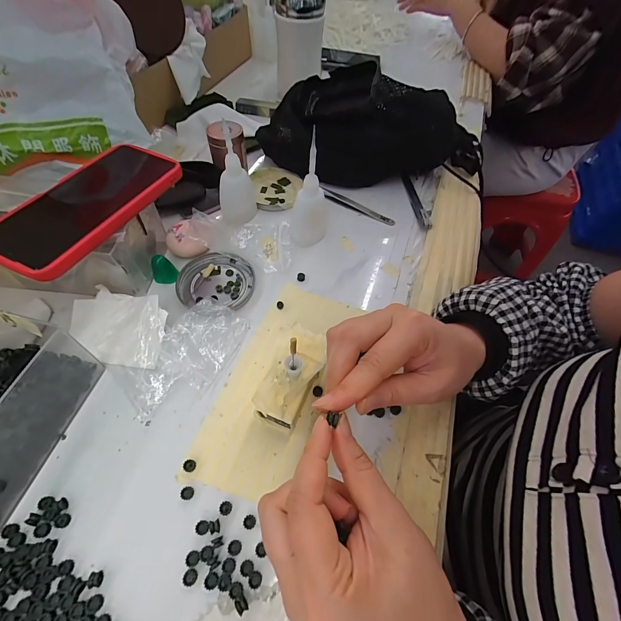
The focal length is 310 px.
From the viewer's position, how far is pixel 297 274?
1.122 ft

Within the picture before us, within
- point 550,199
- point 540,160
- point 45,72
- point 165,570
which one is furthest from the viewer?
point 550,199

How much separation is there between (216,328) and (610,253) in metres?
1.825

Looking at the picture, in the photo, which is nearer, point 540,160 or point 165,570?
point 165,570

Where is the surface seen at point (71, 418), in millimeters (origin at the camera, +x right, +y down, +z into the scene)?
(-196, 89, 256)

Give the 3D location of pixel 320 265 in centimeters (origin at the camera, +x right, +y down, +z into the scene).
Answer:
(1.1, -5.1, 35.5)

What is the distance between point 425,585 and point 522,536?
91 mm

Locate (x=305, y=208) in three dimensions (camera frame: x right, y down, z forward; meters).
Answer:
(-0.006, -0.108, 0.330)

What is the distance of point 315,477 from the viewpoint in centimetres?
15.3

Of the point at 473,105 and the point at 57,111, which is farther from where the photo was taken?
the point at 473,105

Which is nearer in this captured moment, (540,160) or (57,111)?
(57,111)

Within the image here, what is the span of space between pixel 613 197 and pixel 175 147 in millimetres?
1769

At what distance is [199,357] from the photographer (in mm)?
280

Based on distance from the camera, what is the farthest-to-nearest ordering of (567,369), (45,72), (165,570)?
(45,72) → (567,369) → (165,570)

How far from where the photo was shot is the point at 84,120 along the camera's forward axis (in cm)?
36.2

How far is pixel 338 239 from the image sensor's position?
382 millimetres

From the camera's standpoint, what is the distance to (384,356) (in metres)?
0.189

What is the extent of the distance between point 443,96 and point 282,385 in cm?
39.4

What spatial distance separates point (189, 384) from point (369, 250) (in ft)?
0.802

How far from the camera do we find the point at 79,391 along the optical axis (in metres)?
0.257

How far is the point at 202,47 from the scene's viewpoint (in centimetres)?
48.2

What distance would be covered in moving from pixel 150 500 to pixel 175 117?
1.709 ft

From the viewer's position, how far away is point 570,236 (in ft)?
4.668
